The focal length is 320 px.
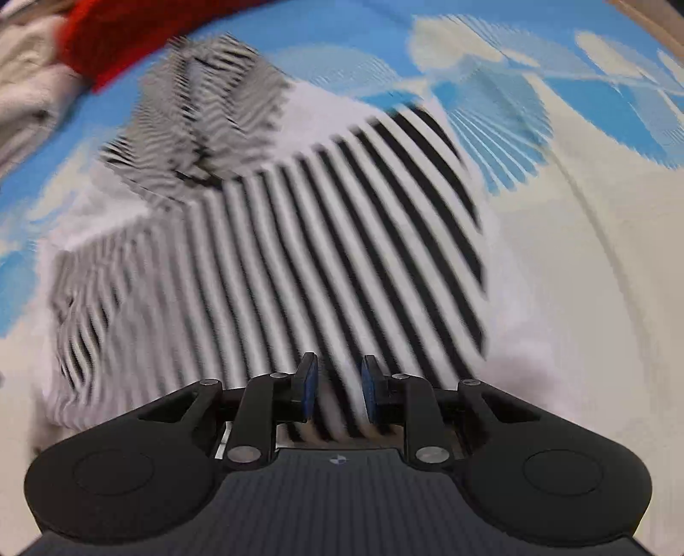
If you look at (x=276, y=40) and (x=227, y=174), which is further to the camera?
(x=276, y=40)

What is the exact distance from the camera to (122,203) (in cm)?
26.4

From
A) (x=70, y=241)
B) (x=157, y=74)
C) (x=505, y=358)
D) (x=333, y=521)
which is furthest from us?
(x=157, y=74)

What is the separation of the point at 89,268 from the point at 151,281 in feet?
0.333

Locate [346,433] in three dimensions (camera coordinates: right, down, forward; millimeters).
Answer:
(3, 73, 149)

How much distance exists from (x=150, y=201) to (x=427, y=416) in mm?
294

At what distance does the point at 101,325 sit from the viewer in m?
0.217

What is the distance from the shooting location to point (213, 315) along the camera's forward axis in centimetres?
20.1

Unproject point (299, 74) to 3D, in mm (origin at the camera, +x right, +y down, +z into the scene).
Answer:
(-46, -243, 306)

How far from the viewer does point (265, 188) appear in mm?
230

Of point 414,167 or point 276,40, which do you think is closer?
point 414,167

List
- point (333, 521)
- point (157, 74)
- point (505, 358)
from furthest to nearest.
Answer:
point (157, 74) > point (505, 358) > point (333, 521)

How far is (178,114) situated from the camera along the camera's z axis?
28.4 centimetres

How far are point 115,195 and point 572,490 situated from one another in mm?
385

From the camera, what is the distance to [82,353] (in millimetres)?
210

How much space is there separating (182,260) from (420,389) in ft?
0.666

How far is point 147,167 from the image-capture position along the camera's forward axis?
269 mm

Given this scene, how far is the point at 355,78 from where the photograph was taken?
0.935ft

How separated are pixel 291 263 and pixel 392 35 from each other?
0.338 meters

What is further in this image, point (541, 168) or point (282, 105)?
point (282, 105)

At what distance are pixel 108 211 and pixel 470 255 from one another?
339mm

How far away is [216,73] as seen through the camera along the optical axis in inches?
11.84

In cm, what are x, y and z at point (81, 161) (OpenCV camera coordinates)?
(-39.9, -19.4, 34.4)
